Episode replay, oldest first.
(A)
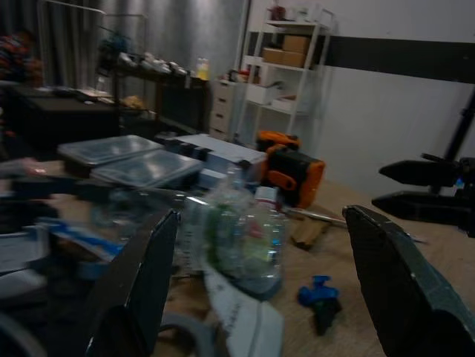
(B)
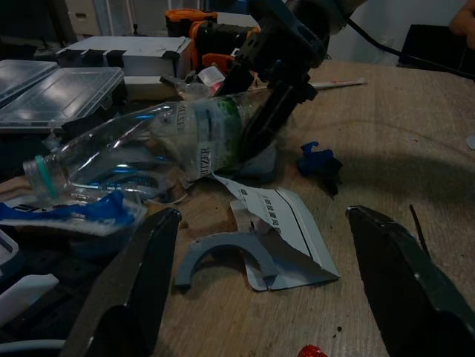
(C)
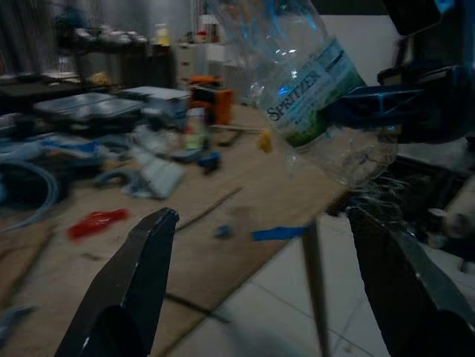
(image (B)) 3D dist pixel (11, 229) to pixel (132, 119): 0.109 m
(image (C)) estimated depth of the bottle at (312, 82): 0.220 m
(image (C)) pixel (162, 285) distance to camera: 0.080 m
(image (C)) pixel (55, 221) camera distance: 0.349 m
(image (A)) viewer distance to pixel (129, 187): 0.354 m
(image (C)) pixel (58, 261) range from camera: 0.292 m
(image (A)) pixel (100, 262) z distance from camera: 0.248 m
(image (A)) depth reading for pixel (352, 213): 0.102 m
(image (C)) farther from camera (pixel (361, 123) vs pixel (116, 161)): pixel (116, 161)
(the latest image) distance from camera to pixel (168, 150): 0.570 m
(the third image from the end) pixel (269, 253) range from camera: 0.284 m
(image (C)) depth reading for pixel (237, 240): 0.346 m
